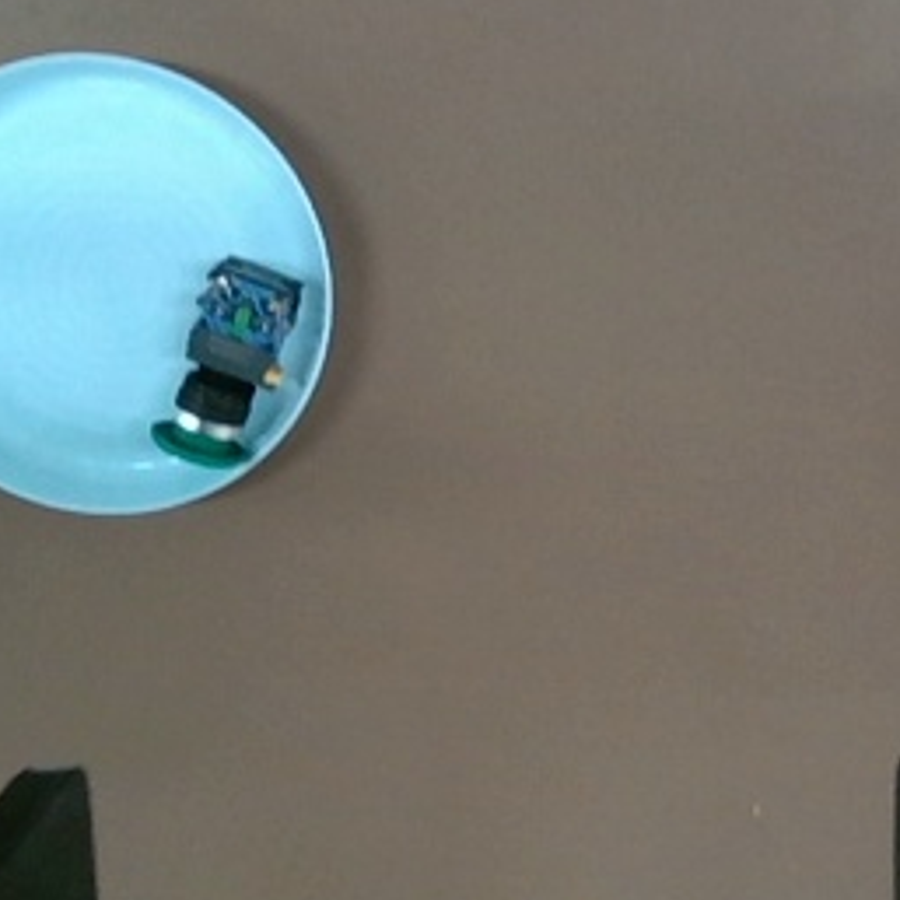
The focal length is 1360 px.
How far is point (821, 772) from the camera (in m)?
0.59
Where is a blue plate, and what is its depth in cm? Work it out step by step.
Pixel: (1, 243)
Edge pixels: (96, 54), (96, 513)
Span in the image = 513 - 54 = 459 px
Physical span ≈ 18.4 cm
Distance = focal length · physical span / span in the image = 1360 · 18.4 / 459 = 54.5 cm
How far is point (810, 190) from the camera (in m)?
0.54
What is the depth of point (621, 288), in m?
0.55
